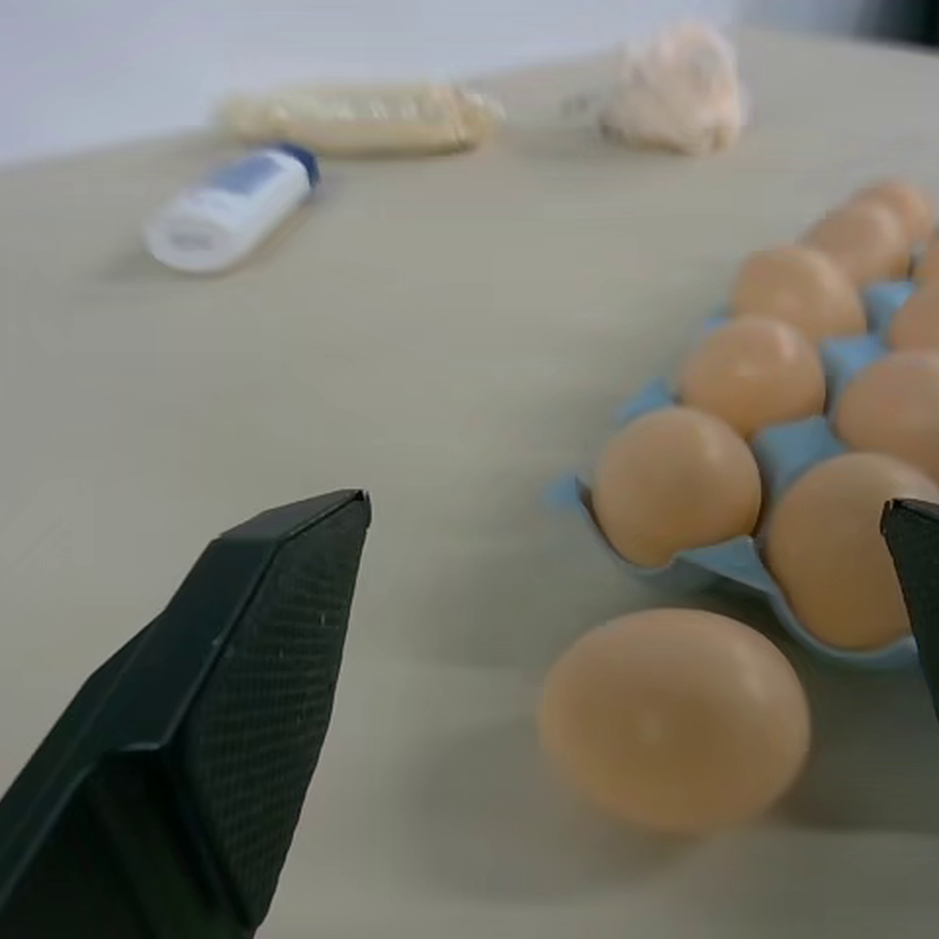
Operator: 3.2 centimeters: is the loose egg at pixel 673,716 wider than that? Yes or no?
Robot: Yes.
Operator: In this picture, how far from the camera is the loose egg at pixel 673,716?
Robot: 5.0 inches.
